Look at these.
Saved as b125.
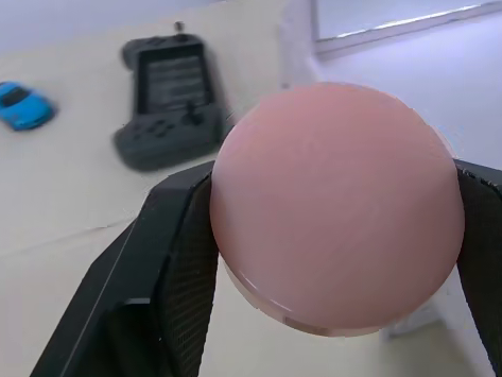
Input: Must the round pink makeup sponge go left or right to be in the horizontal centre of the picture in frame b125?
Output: left
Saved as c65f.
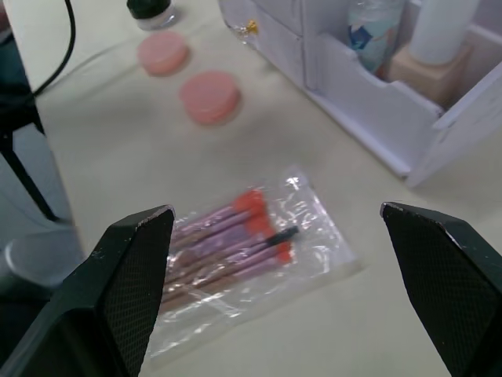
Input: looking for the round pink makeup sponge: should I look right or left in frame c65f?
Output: left
